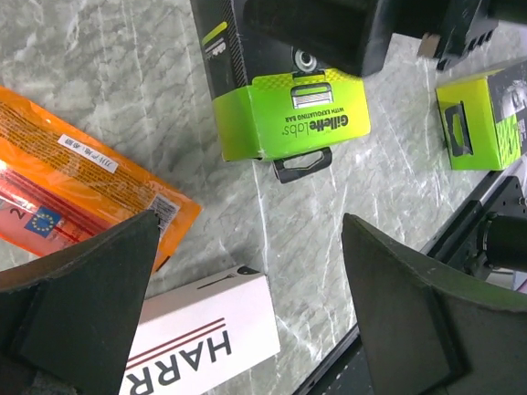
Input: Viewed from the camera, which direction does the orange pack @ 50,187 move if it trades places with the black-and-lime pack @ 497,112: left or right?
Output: Right
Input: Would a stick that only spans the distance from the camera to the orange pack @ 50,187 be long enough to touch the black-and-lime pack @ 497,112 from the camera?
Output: No
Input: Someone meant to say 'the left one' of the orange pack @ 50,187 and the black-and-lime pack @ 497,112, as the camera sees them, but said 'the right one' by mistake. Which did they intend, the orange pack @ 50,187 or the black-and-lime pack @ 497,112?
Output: The orange pack
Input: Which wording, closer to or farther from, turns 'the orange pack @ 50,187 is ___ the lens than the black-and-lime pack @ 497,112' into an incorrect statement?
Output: Farther from
